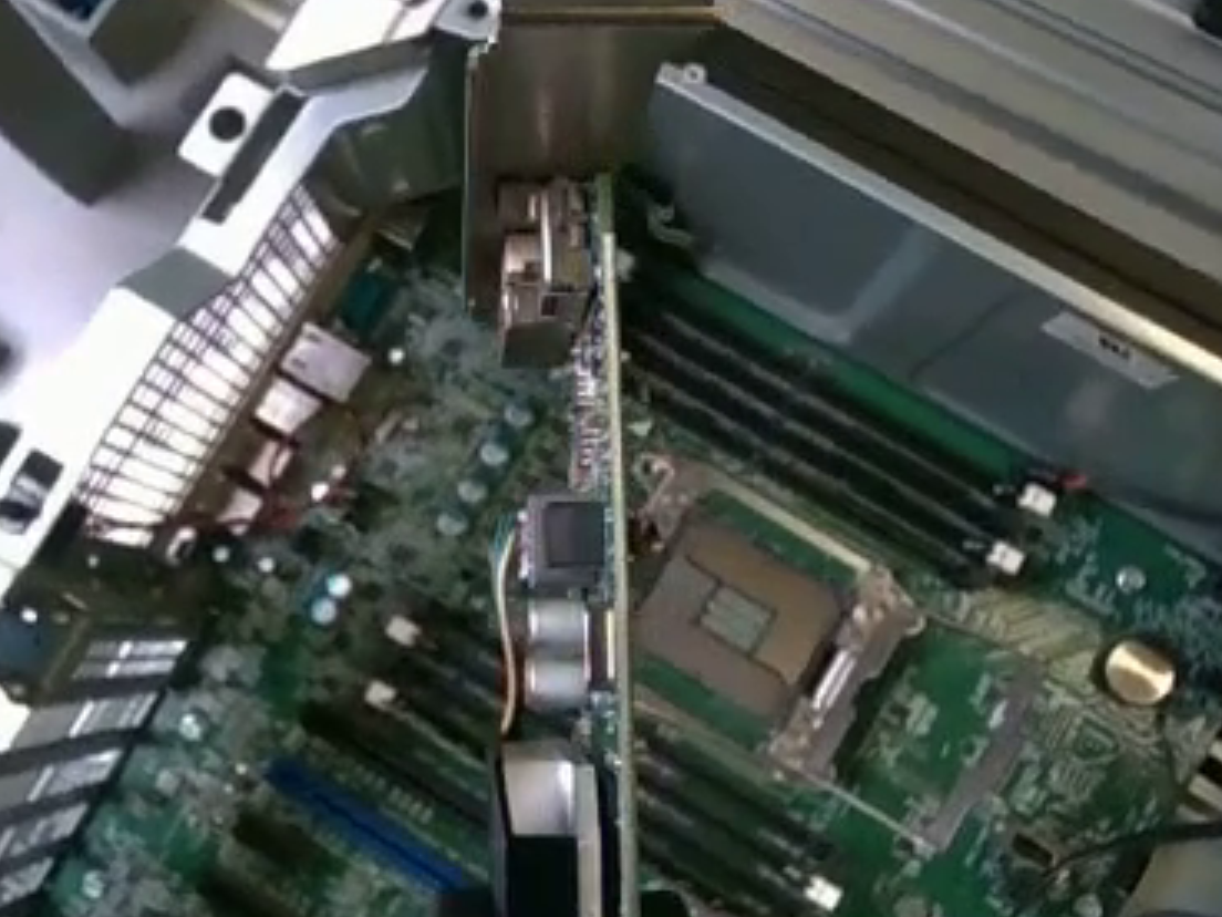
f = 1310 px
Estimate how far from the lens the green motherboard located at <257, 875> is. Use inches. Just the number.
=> 16.3
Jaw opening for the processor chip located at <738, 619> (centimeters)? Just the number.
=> 5.4
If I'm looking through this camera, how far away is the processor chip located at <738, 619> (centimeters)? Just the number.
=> 41.0
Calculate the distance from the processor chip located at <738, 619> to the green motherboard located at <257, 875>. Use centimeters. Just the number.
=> 17.3
